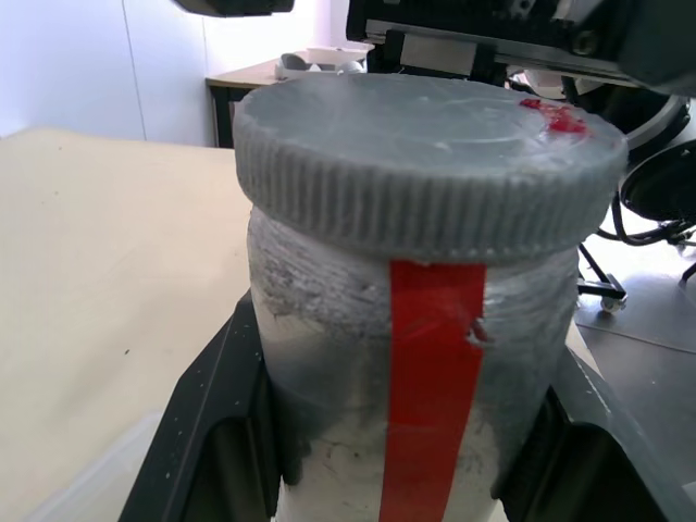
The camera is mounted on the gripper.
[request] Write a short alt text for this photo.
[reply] Grey-lidded jar with red stripe between black gripper fingers
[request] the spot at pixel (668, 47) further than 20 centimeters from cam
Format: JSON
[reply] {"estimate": false}
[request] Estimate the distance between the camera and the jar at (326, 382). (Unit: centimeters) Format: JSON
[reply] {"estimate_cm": 5.7}
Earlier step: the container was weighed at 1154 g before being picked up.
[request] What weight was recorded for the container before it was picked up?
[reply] 1154 g
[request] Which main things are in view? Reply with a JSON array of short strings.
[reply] ["clear jar with grey ridged lid", "red stripe of tape", "black gripper fingers", "pale tabletop", "white wall", "desk in the background", "black equipment", "cables", "grey floor"]
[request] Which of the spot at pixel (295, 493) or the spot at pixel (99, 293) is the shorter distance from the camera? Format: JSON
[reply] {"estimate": "spot at pixel (295, 493)"}
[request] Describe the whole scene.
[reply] A scuffed, see-through jar with a grey ridged lid and a vertical red stripe is held between black gripper fingers. A pale surface lies beneath and to the left, with a white wall behind it. In the background are a desk with items on it, black equipment, cables and a grey floor.
